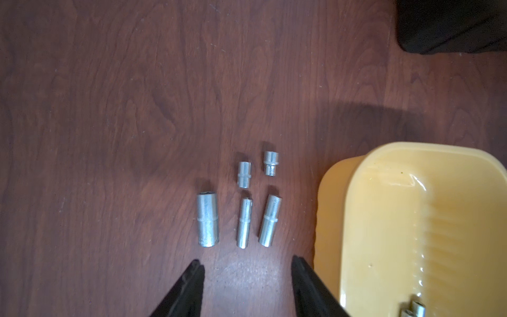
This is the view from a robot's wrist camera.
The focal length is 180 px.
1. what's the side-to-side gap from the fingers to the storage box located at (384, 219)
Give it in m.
Right by 0.159 m
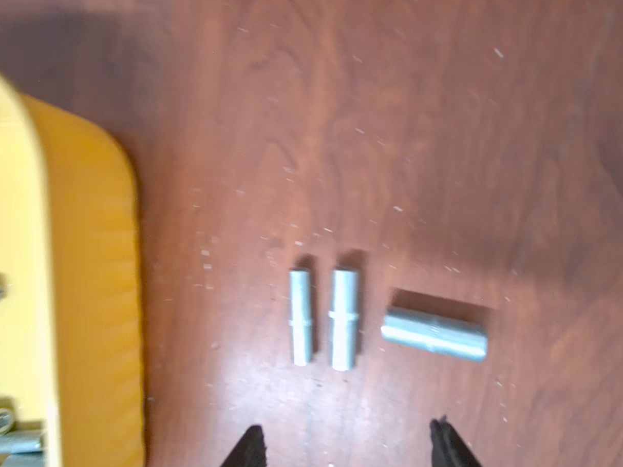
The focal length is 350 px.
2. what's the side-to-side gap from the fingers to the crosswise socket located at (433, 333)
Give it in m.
Right by 0.035 m
